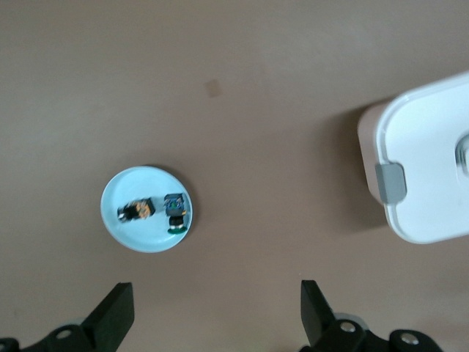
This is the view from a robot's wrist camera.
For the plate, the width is 186 millimetres.
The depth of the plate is 605 millimetres.
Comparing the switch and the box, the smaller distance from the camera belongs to the box.
